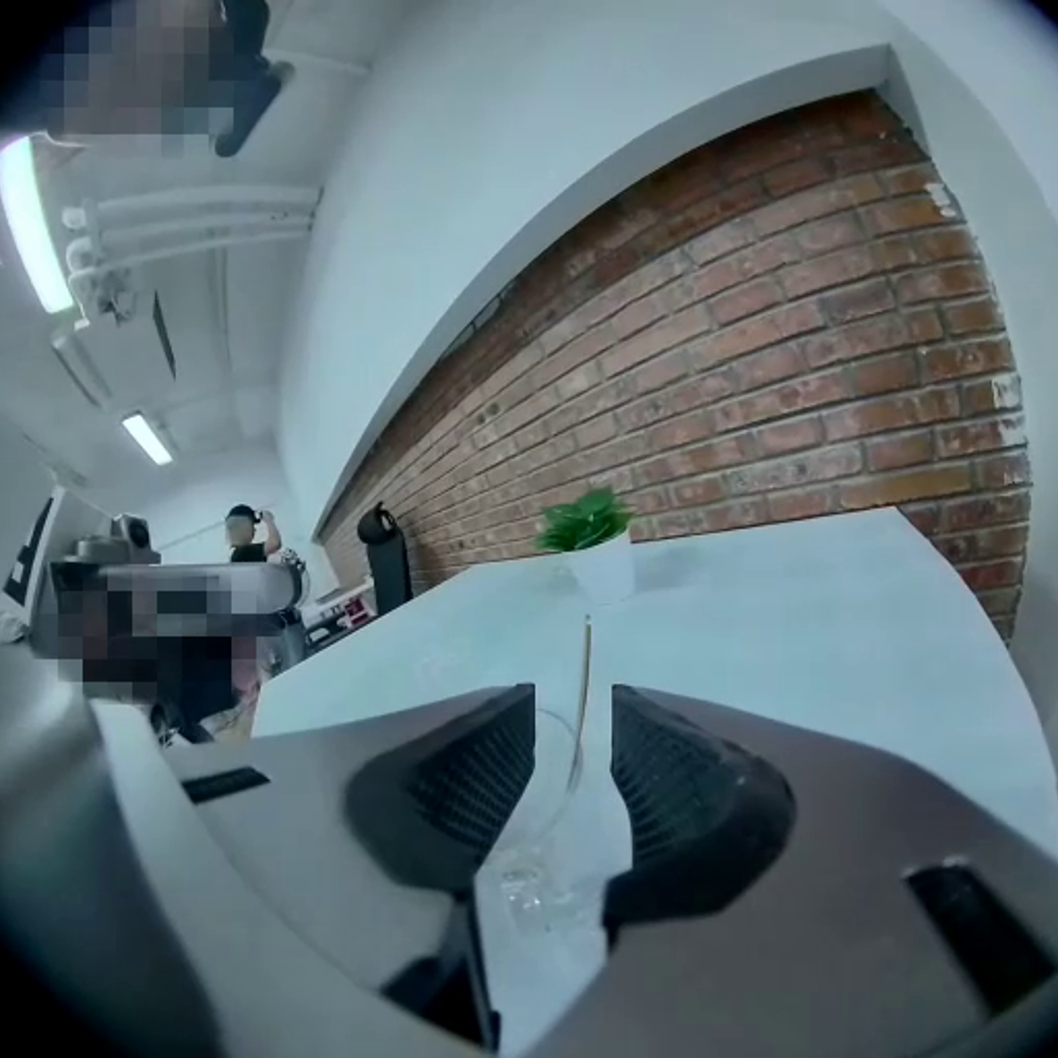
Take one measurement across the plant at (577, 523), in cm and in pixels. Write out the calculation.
True span ≈ 14.2 cm
Edges: (535, 541), (623, 505)
Apparent span = √((623 − 535)² + (541 − 505)²) = 95 px
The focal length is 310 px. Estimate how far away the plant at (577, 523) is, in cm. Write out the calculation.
Distance from the camera = focal length × true span / apparent span = 310 × 14.2 / 95 = 46.3 cm
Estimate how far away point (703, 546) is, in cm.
53.5
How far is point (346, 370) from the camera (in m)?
1.024
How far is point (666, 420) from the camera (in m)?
0.560
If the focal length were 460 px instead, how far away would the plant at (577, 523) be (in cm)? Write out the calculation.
Distance from the camera = focal length × true span / apparent span = 460 × 14.2 / 95 = 68.8 cm
